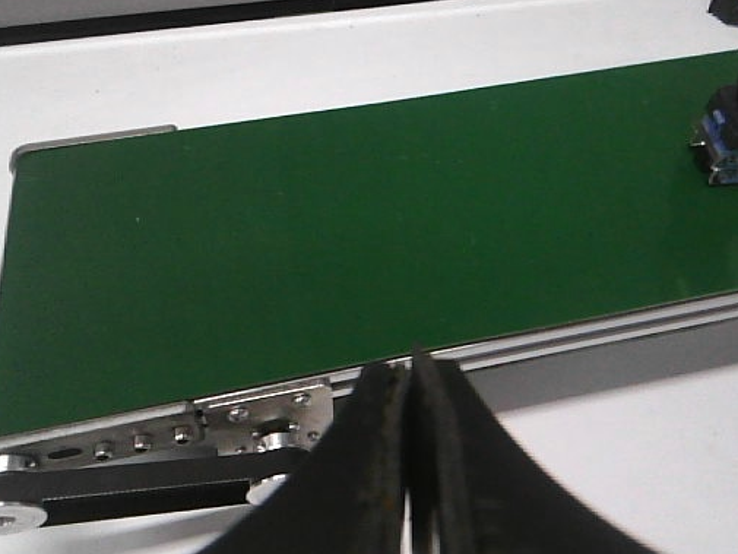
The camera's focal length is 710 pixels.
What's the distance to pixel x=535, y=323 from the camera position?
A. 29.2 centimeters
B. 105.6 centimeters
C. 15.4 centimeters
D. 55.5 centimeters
A
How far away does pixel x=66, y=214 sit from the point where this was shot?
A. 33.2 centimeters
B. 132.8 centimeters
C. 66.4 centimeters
A
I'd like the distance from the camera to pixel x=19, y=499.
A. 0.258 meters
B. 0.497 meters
A
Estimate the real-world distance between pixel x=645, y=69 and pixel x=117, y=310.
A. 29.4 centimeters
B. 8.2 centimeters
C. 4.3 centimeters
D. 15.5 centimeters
A
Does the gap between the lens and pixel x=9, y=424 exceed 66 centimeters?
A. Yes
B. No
B
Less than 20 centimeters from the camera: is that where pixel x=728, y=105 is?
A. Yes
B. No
B
